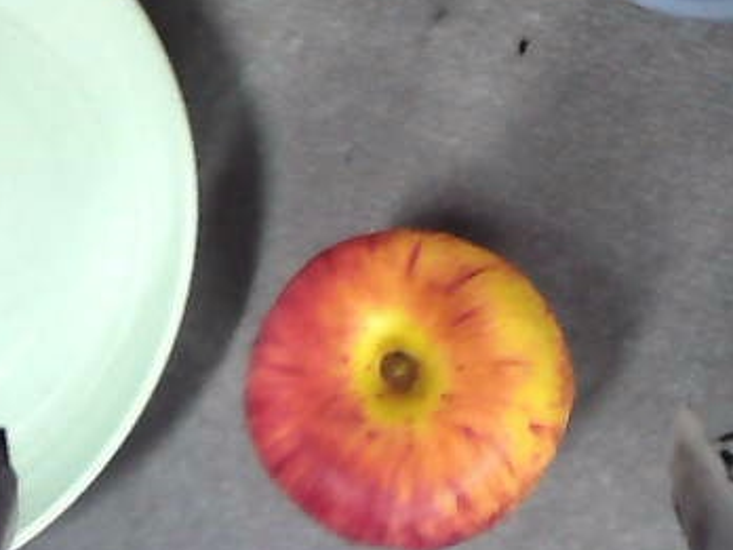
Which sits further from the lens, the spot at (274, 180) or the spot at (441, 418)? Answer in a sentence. The spot at (274, 180) is further.
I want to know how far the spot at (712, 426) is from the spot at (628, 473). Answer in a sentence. My estimate is 24 mm.
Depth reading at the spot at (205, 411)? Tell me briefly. Close to 261 mm.
